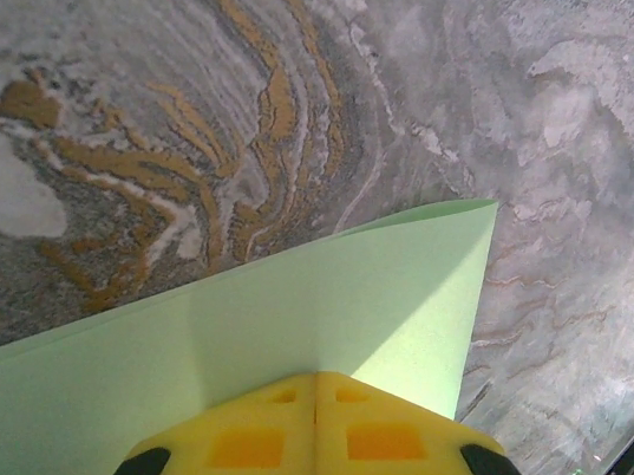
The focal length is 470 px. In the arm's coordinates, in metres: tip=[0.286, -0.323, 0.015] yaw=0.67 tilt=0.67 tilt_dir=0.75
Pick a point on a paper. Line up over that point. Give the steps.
Paper: pixel (371, 303)
Going straight down, the gripper lands at: (308, 396)
Gap right in the picture ≈ 0.014 m
Gap up in the picture ≈ 0.017 m
Picture right, in the arm's axes = (cos(yaw), sin(yaw)) = (cos(0.67), sin(0.67)) = (0.784, 0.621)
Picture up, in the arm's axes = (-sin(yaw), cos(yaw)) = (-0.621, 0.784)
Move = gap right × picture right + gap up × picture up = 0.014 × (0.784, 0.621) + 0.017 × (-0.621, 0.784) = (0.000, 0.022) m
Target = tip + move = (0.286, -0.323) + (0.000, 0.022) = (0.286, -0.301) m
Length of the move = √(0.000² + 0.022²) = 0.022 m
Lined up already (within 0.02 m)? 0.022 ≥ 0.02, so no
